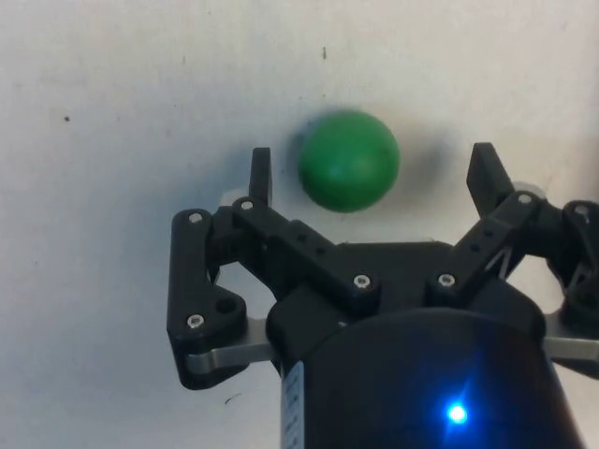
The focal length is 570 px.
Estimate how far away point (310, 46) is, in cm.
22.9
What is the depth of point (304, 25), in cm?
22.3
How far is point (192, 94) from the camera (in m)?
0.240
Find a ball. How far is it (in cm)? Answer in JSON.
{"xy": [348, 167], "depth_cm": 22.1}
